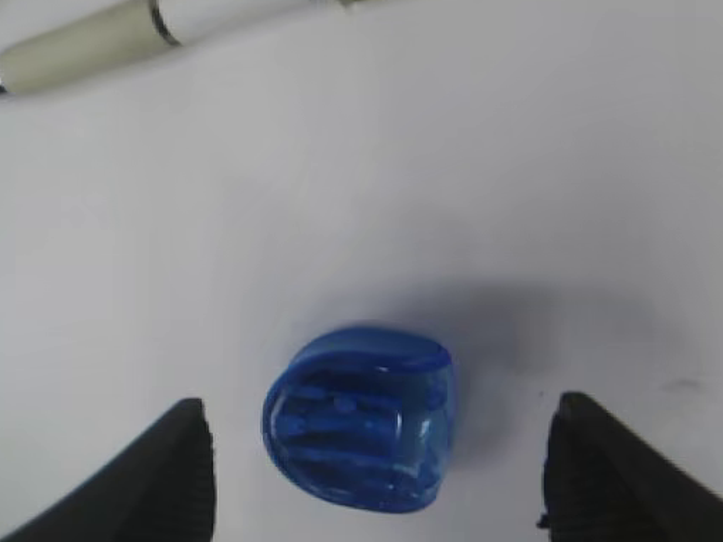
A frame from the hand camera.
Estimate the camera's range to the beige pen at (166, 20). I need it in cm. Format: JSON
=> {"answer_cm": 15}
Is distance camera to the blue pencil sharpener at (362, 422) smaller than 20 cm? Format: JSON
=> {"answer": true}
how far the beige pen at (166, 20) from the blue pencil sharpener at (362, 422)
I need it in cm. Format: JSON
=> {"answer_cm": 9}
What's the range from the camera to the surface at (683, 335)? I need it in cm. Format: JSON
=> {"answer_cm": 15}
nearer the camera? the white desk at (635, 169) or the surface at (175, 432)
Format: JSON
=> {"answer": "surface at (175, 432)"}
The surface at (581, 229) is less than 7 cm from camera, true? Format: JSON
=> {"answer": false}
